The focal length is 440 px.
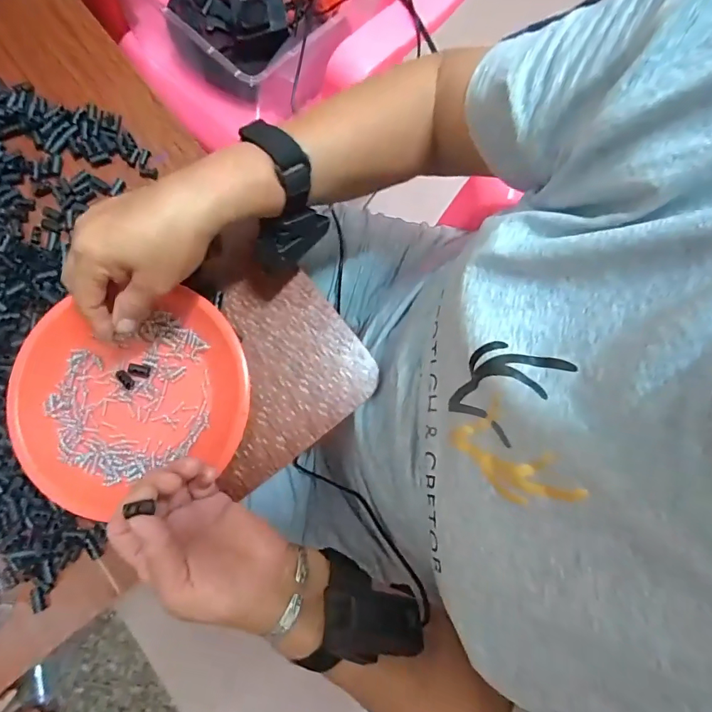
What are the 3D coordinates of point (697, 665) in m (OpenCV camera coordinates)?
(0.119, 0.110, 0.176)

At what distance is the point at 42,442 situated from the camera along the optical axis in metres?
0.337

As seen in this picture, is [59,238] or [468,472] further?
[59,238]

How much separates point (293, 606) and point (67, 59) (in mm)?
536

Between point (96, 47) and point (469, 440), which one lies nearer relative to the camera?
point (469, 440)

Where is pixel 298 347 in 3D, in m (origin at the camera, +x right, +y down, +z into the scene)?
(-0.054, -0.008, 0.395)

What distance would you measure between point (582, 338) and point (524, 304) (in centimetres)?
3.3

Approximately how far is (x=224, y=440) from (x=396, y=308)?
0.653 ft

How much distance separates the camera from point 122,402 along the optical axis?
1.179 feet

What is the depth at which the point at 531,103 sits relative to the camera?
25.5 cm

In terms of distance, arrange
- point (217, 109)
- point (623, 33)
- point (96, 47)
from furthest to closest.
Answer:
1. point (217, 109)
2. point (96, 47)
3. point (623, 33)

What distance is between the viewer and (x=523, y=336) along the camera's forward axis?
24.1 centimetres

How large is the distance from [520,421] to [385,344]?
0.197 metres

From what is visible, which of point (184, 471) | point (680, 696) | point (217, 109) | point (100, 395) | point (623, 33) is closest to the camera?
point (680, 696)

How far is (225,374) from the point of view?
36.5 cm

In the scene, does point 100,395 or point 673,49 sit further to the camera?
point 100,395

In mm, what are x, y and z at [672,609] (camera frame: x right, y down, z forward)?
(116, 94, 183)

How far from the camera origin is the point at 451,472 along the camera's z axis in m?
0.264

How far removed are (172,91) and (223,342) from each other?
503 mm

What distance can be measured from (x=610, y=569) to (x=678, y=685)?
3.9cm

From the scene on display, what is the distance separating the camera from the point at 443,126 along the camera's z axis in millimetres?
348

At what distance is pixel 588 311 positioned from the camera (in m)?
0.226

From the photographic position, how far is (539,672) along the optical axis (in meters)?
0.218
